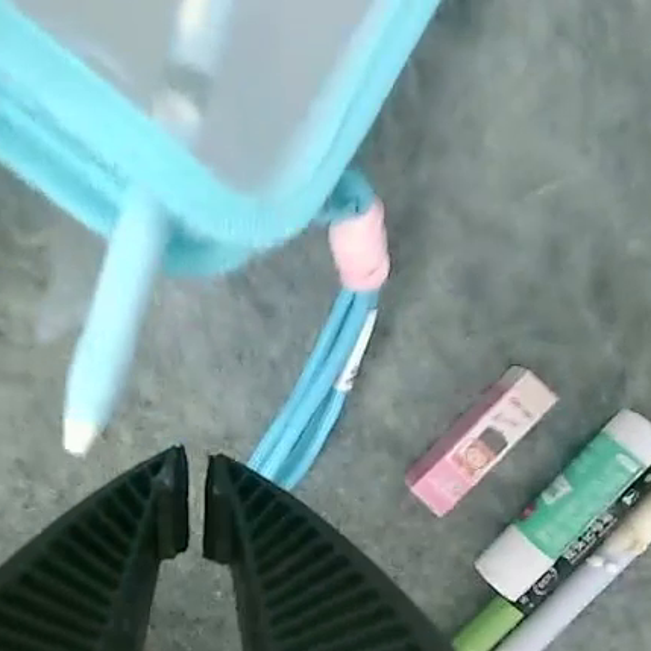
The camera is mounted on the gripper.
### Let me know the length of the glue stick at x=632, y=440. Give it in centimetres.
It's about 8.1 cm long.

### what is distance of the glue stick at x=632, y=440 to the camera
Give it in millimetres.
244 mm from the camera.

